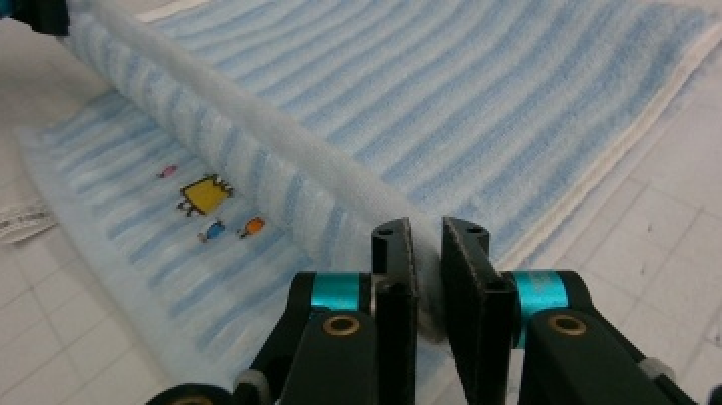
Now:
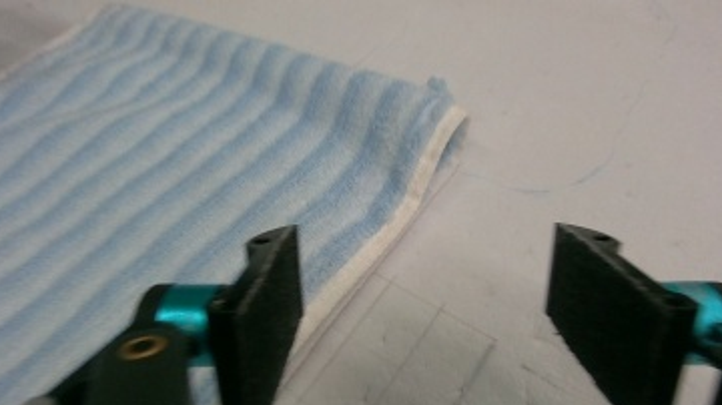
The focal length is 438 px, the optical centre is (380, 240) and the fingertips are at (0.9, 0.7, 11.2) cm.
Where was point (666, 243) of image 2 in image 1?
out of view
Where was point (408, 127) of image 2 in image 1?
[667, 40]
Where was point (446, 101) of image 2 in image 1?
[709, 18]
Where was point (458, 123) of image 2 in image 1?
[720, 38]
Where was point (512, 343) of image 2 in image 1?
out of view
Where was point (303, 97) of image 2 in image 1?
[556, 5]
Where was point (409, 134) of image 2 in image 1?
[668, 46]
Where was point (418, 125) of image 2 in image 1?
[678, 38]
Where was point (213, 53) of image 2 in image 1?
out of view
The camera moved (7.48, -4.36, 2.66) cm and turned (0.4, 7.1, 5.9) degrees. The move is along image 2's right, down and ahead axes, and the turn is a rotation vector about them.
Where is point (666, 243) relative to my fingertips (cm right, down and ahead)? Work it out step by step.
In image 1: out of view, so can't triangulate
Depth ≈ 15.0 cm
Right of the camera = (x − centre x) × depth ÷ focal length = (666 − 380) × 15.0 ÷ 438 = 9.8 cm
Down from the camera = (y − centre y) × depth ÷ focal length = (243 − 240) × 15.0 ÷ 438 = 0.1 cm
Offset = (right, down, depth) − fingertips = (9.8, 0.1, 15.0) − (0.9, 0.7, 11.2) = (8.9, -0.6, 3.8) cm
Between the fingers? no
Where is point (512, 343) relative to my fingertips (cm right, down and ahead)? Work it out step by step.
In image 1: out of view, so can't triangulate
Depth ≈ 13.4 cm
Right of the camera = (x − centre x) × depth ÷ focal length = (512 − 380) × 13.4 ÷ 438 = 4.0 cm
Down from the camera = (y − centre y) × depth ÷ focal length = (343 − 240) × 13.4 ÷ 438 = 3.2 cm
Offset = (right, down, depth) − fingertips = (4.0, 3.2, 13.4) − (0.9, 0.7, 11.2) = (3.1, 2.5, 2.2) cm
Between the fingers? no
